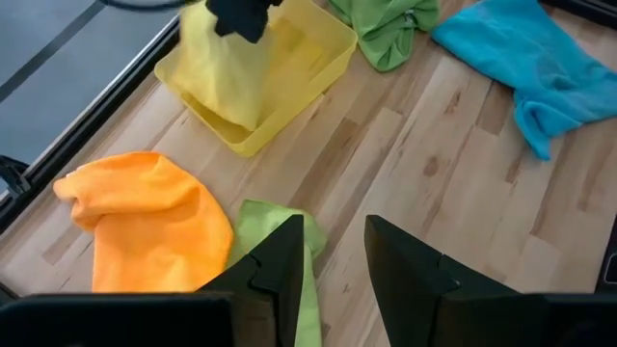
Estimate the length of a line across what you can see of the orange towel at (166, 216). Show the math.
True size ≈ 16.7 cm
Endpoints: (95, 244), (213, 198)
Size in pixels = sqrt((213 - 95)^2 + (244 - 198)^2) = 127 px
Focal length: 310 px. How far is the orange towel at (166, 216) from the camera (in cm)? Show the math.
Depth = focal length * true size / size in pixels = 310 * 16.7 / 127 = 40.8 cm
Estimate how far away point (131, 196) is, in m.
0.424
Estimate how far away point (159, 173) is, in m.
0.447
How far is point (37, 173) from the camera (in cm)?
46.0
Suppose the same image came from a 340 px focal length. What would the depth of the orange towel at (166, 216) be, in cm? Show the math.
Depth = focal length * true size / size in pixels = 340 * 16.7 / 127 = 44.7 cm
